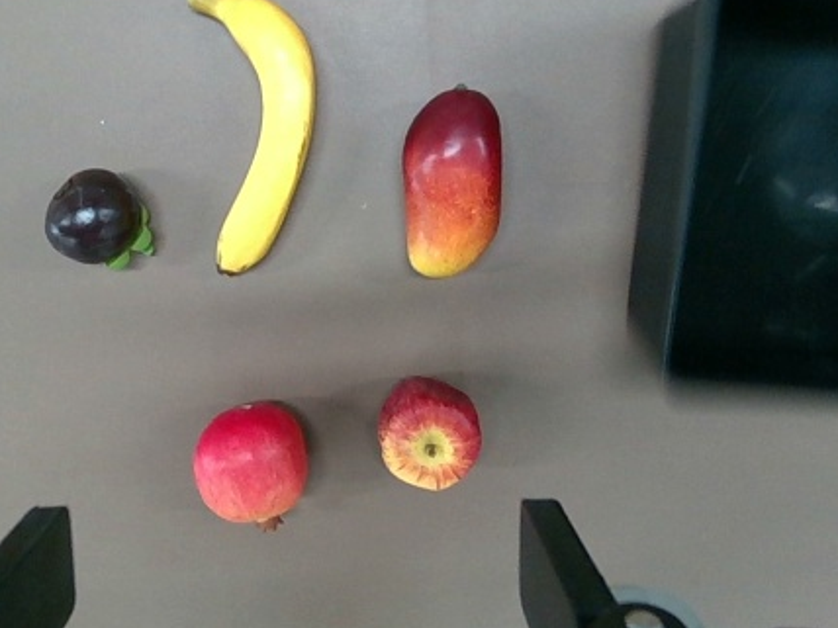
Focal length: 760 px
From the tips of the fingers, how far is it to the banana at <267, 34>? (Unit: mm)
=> 371
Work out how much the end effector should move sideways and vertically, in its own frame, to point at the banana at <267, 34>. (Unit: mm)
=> left: 42 / up: 160
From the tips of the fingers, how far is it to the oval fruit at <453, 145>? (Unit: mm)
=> 327
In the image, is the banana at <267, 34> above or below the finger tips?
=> above
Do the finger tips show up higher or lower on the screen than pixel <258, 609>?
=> higher
